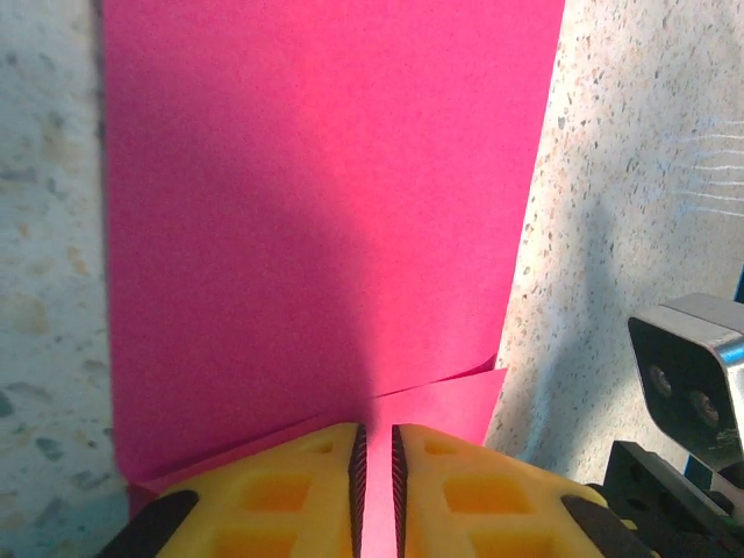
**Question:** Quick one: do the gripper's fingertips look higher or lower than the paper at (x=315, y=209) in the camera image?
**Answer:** lower

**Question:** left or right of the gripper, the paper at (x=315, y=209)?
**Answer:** left

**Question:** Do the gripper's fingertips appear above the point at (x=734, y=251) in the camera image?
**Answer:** no

